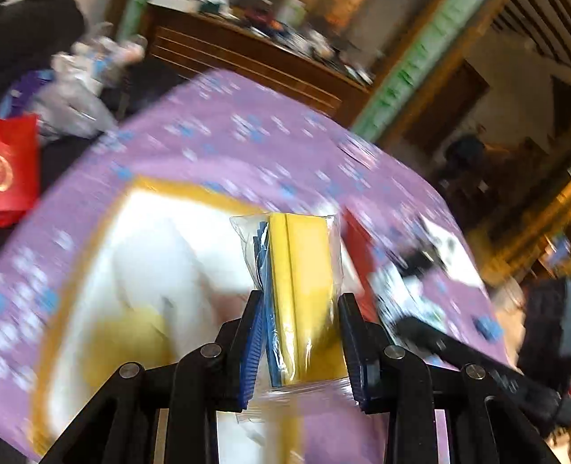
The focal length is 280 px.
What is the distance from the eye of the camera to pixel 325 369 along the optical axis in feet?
0.343

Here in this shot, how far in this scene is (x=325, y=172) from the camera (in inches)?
21.39

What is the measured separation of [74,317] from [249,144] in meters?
0.405

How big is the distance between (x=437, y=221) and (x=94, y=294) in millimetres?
777

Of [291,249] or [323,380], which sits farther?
[291,249]

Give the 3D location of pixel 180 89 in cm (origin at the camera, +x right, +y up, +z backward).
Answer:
(-22.6, 30.1, -49.7)

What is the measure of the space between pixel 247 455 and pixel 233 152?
42.1 cm

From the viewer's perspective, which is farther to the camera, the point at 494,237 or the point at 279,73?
the point at 494,237

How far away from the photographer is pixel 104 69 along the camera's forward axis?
0.717 metres

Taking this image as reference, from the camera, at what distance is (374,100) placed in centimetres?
129.4

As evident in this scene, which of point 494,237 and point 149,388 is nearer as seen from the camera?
point 149,388

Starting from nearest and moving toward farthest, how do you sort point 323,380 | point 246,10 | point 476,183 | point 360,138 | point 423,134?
point 323,380 → point 360,138 → point 246,10 → point 476,183 → point 423,134

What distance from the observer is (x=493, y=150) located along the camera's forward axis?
237.4cm

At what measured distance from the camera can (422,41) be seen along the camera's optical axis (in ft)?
3.298

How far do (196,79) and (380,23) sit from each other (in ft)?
3.471

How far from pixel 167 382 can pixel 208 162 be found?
13.38 inches

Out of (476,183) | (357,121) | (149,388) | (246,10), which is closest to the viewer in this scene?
(149,388)

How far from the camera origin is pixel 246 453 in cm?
16.6

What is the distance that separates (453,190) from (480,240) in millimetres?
1059

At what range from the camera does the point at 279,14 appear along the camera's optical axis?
1020 mm

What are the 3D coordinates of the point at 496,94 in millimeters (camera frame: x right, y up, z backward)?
(3274, 2190, -2946)

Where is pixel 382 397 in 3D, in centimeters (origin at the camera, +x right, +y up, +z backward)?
(2.6, -4.5, -6.2)

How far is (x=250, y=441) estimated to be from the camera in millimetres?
175
